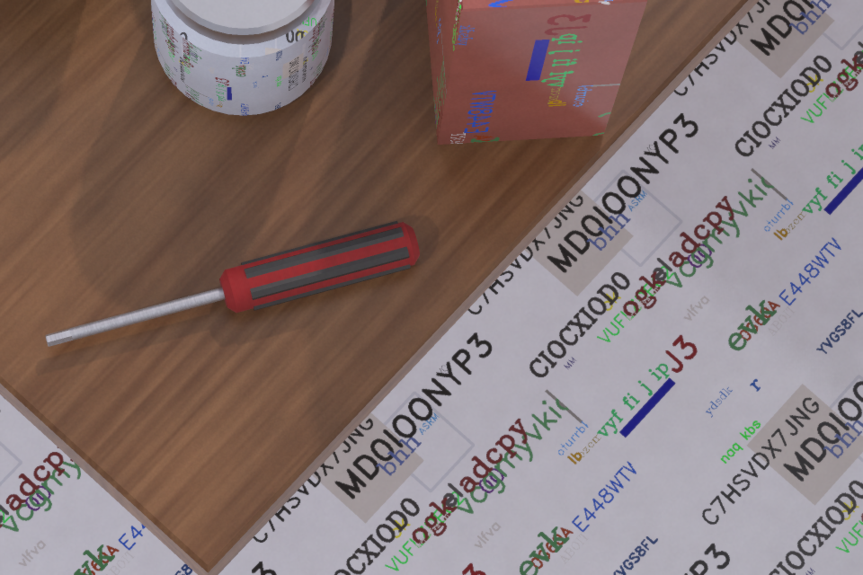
Question: Determine whether the screwdriver located at (284,277) is positioned farther from the camera than point (810,215).
Answer: No

Question: Seen from the camera, which is farther off, point (74,470) or point (502,44)?
Answer: Point (74,470)

Question: Estimate depth: point (803,29).
Answer: 2.33 m

Question: Does point (31,13) or point (591,467) sit farther from the camera?
Answer: Point (591,467)

Question: Between point (803,29) and the screwdriver located at (284,277), what's the distance?
Answer: 1.01 m

